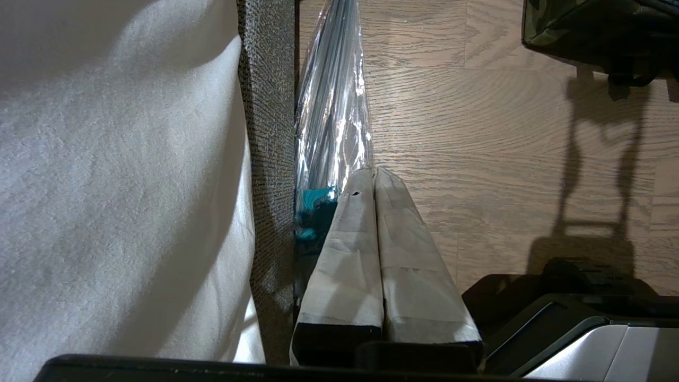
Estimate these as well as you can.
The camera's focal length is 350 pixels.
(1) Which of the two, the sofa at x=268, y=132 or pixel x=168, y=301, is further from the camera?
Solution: the sofa at x=268, y=132
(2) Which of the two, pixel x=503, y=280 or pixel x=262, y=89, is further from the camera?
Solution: pixel x=503, y=280
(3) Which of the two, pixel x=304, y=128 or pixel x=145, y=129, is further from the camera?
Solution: pixel x=304, y=128
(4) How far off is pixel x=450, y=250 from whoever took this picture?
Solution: 557 mm
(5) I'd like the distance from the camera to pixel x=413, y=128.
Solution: 545 mm
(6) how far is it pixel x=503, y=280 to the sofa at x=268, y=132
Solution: 466 mm
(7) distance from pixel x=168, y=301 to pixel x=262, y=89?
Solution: 187 mm
